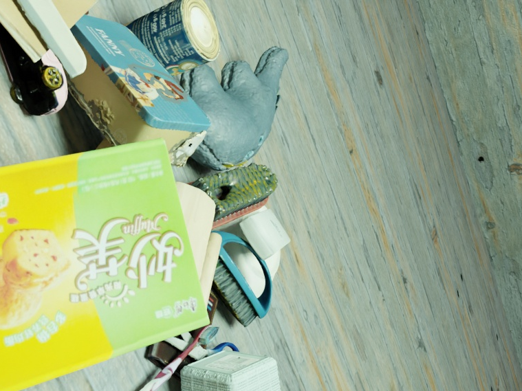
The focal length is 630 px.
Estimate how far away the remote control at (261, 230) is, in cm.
81.1
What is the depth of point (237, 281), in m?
0.757
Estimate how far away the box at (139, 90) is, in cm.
61.5
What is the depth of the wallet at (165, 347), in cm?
72.6
